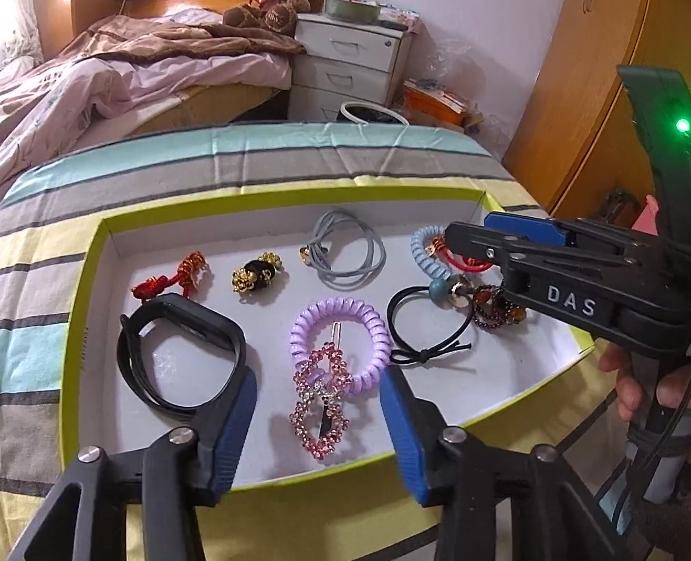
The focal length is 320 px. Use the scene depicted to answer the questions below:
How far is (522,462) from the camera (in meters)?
0.07

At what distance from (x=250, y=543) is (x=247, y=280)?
5.05 inches

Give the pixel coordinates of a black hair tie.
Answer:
(429,327)

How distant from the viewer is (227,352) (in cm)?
14.7

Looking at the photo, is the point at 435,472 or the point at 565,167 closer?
the point at 435,472

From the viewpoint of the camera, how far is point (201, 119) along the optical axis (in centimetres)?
77.7

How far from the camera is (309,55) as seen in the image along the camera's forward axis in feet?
3.24

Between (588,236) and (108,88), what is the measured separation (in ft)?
2.69

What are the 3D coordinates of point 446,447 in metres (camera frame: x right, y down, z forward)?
(0.027, 0.043, 0.073)

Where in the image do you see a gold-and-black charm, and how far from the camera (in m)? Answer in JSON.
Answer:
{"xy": [256, 277], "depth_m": 0.164}

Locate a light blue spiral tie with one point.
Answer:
(419,246)

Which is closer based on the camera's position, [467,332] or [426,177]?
[467,332]

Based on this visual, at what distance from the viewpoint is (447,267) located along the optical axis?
210 millimetres

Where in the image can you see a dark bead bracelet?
(498,311)

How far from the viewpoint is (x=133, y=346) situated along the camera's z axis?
0.12m

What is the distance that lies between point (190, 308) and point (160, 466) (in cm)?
9.0

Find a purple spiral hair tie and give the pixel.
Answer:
(340, 337)

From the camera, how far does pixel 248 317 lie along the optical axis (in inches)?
6.38

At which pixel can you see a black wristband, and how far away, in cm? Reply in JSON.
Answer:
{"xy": [182, 358], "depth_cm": 14.0}

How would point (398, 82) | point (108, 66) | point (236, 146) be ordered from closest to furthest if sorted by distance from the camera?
point (236, 146) < point (108, 66) < point (398, 82)

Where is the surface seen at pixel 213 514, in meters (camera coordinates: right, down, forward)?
(-0.053, 0.097, 0.100)

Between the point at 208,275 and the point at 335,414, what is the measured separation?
0.10m

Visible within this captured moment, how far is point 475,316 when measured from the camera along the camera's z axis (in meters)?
0.19
